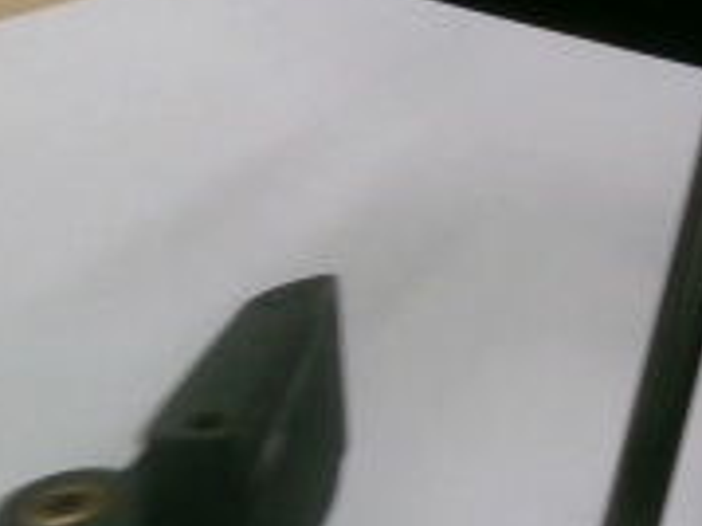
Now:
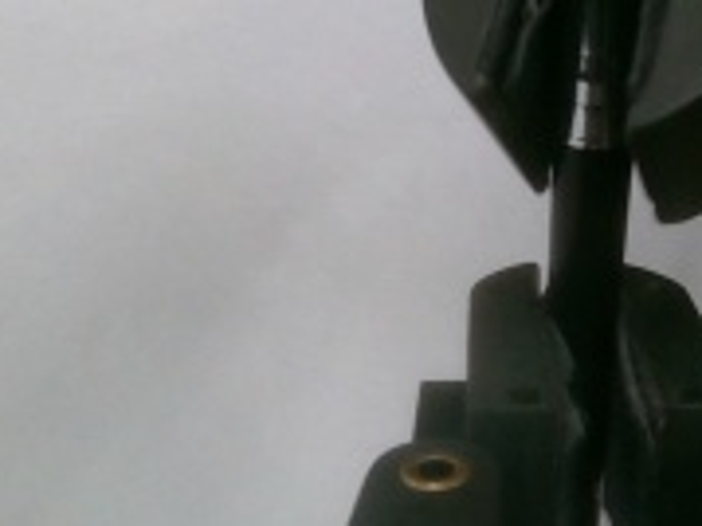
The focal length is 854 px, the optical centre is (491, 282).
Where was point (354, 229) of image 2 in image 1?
[462, 241]
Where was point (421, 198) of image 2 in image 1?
[520, 218]
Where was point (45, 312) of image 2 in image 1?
[206, 293]
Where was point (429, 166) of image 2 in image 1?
[527, 194]
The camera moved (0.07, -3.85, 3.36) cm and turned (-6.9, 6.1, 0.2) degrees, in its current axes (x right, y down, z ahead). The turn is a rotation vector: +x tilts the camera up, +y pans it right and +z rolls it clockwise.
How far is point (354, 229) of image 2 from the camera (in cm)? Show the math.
Match in image 1: (462, 241)
Lens distortion: small
Without the rotation = (462, 241) rotated by (6.9, -6.1, -0.2) degrees = (369, 136)
Disparity in y = 136 - 229 = -93 px
Pixels from centre = 136 - 282 = -146 px
Depth = (focal length × move down - pixels from centre × move ahead) / disparity = (854 × (-3.85) - (-146) × 3.36) / (-93) = (-3287.9 - (-490.56)) / (-93) = -2797.34 / (-93) = 30.1 cm
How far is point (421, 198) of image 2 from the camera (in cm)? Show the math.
Match in image 1: (520, 218)
Lens distortion: small
Without the rotation = (520, 218) rotated by (6.9, -6.1, -0.2) degrees = (428, 113)
Disparity in y = 113 - 198 = -85 px
Pixels from centre = 113 - 282 = -169 px
Depth = (focal length × move down - pixels from centre × move ahead) / disparity = (854 × (-3.85) - (-169) × 3.36) / (-85) = (-3287.9 - (-567.84)) / (-85) = -2720.06 / (-85) = 32.0 cm
